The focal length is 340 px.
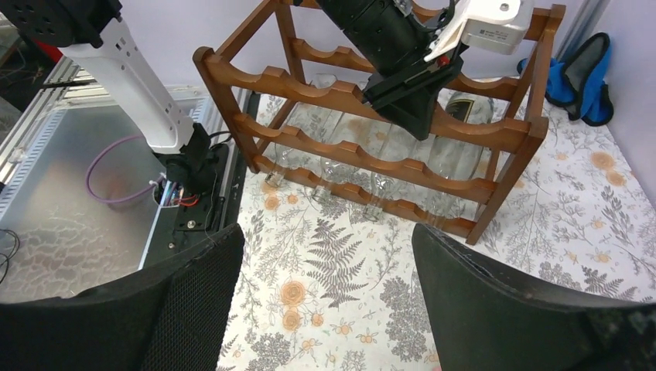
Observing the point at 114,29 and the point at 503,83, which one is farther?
the point at 503,83

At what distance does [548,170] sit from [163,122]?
2.129 feet

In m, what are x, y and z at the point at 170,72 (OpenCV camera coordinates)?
(-0.392, -0.286, 0.810)

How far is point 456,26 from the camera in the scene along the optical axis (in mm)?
262

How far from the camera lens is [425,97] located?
1.079 feet

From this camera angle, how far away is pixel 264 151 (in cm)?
65.1

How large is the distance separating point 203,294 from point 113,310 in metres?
0.04

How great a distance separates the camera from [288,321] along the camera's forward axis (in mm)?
509

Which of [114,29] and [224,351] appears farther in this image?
[224,351]

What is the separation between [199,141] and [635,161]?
0.76 metres

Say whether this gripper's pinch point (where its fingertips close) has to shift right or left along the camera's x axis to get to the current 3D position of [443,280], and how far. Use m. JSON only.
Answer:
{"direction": "right", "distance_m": 0.039}

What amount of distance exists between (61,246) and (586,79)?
1.04 meters

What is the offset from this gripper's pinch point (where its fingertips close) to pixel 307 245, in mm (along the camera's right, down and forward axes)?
(-40, 78, 424)

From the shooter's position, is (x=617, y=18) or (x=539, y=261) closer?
(x=539, y=261)

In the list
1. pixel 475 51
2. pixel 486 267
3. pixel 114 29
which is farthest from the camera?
pixel 475 51

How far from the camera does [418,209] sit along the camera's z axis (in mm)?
544

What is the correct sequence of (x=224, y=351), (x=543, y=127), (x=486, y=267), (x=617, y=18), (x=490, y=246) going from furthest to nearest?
(x=617, y=18), (x=490, y=246), (x=224, y=351), (x=543, y=127), (x=486, y=267)

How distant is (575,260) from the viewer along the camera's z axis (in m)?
0.51

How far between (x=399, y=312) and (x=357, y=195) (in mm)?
199

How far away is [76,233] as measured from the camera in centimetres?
63.5

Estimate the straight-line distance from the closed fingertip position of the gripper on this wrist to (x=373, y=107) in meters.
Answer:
0.23

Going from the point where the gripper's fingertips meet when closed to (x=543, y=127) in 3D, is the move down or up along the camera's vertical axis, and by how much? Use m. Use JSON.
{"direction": "up", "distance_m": 0.078}

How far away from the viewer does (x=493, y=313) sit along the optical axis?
3.07 inches

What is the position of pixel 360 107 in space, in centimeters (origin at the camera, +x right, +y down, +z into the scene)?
(3.6, -10.0, 40.5)

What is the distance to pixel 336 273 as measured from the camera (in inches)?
21.30

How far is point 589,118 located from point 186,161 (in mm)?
741

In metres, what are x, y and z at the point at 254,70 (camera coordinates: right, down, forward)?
(-0.186, -0.286, 0.804)
